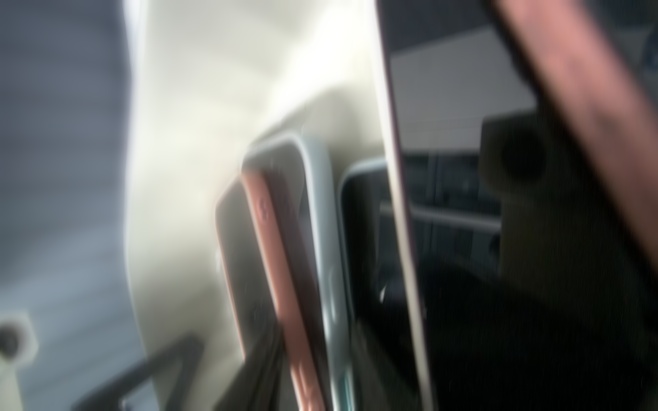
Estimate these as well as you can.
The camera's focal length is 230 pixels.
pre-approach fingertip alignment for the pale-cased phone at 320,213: left by 0.1 cm; up by 4.5 cm
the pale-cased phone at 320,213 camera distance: 8.9 cm
